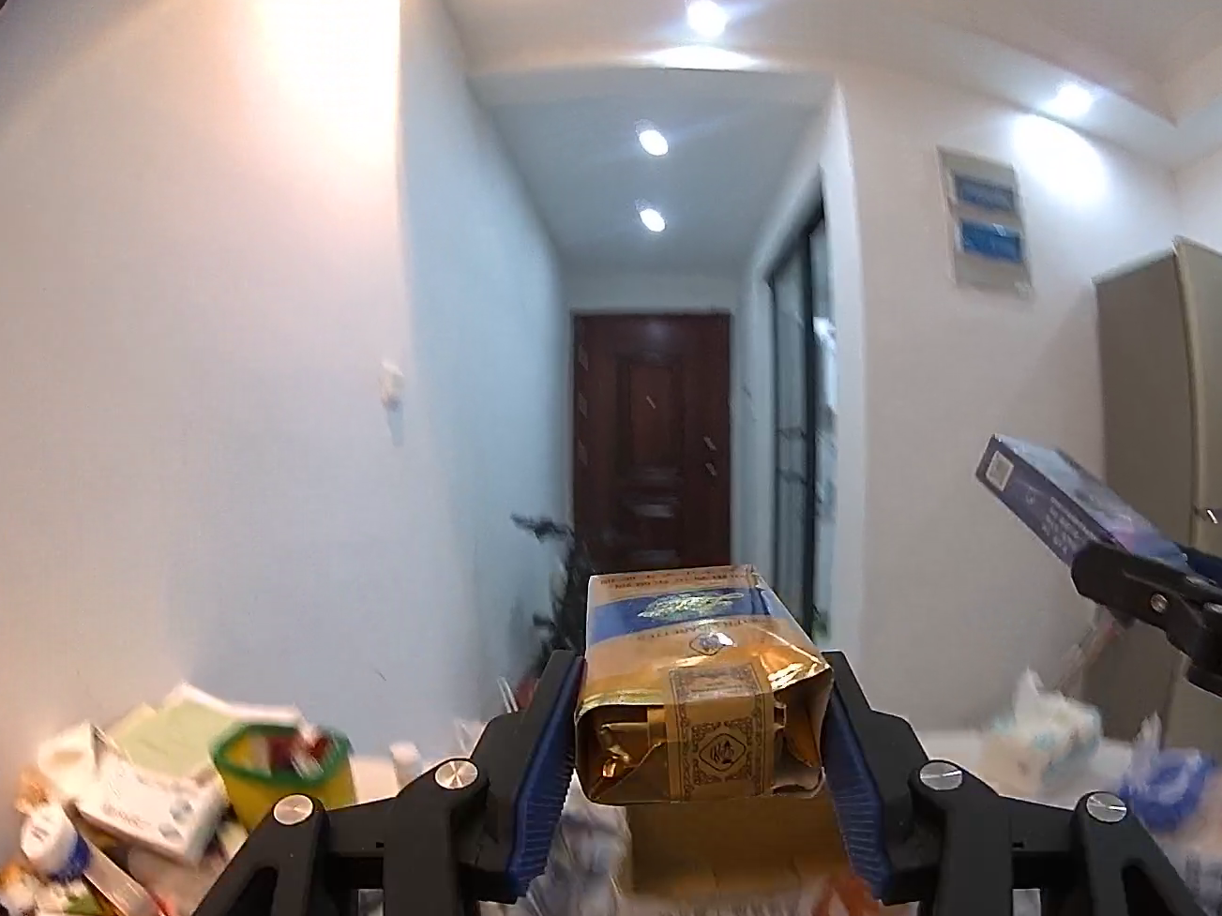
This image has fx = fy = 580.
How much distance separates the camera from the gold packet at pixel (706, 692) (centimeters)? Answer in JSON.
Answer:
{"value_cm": 9.6}
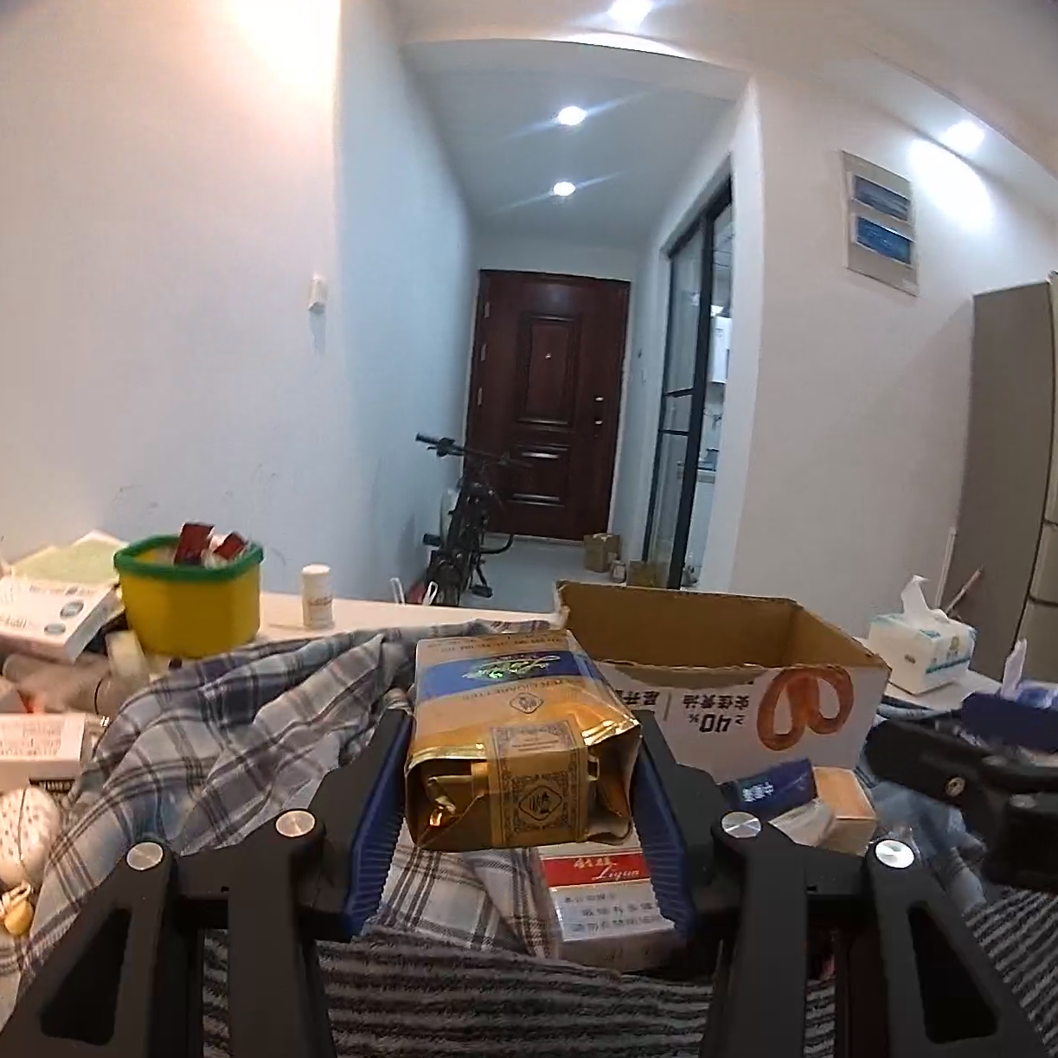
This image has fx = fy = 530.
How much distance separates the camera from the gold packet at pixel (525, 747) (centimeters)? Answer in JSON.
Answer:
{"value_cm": 9.7}
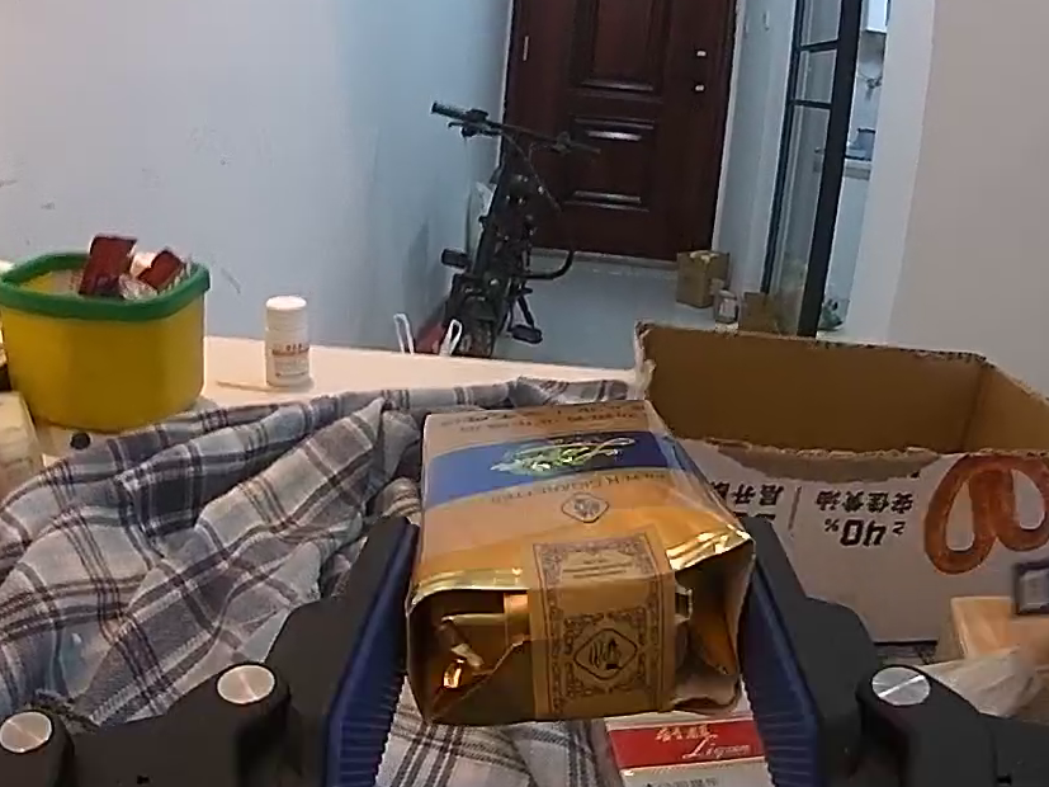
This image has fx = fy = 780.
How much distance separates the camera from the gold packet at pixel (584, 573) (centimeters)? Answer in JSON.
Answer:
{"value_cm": 9.8}
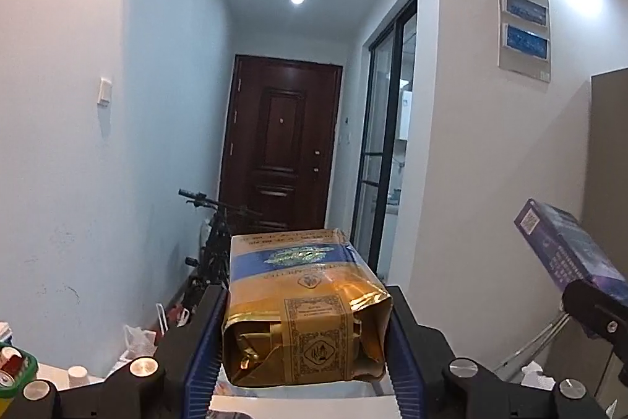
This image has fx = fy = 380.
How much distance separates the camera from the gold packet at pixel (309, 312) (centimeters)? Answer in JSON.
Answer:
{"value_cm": 9.7}
